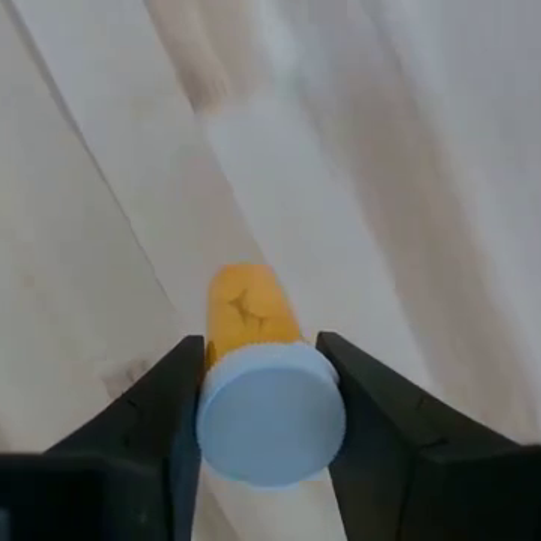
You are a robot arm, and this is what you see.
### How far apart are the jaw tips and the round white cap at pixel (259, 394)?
2.7cm away.

